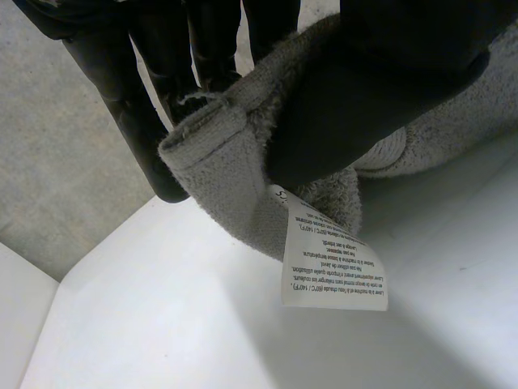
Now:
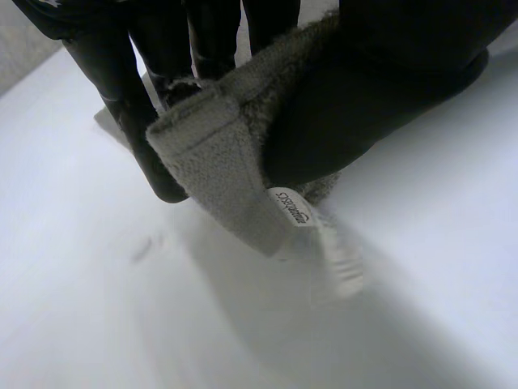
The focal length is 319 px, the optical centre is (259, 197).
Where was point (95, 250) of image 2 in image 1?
out of view
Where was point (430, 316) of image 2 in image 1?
out of view
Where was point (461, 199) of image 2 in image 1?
out of view
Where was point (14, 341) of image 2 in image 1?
out of view
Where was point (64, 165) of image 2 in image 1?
[167, 308]
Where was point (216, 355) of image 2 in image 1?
out of view
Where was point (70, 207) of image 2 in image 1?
[167, 372]
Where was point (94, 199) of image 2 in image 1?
[194, 367]
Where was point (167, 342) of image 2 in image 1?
out of view
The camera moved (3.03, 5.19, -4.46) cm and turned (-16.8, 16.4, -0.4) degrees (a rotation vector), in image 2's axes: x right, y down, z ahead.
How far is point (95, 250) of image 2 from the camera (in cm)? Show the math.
Same point in image 1: out of view, so can't triangulate
Estimated depth ≈ 23.8 cm
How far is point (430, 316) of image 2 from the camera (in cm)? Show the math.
Same point in image 1: out of view, so can't triangulate
Estimated depth ≈ 13.6 cm
